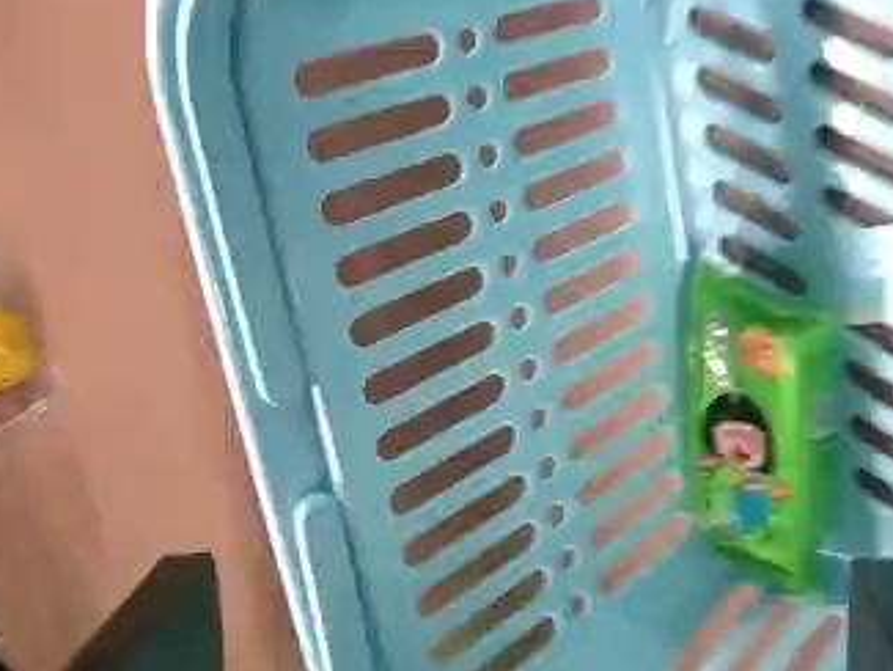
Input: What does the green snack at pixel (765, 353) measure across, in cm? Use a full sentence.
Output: The width of the green snack at pixel (765, 353) is 5.5 cm.
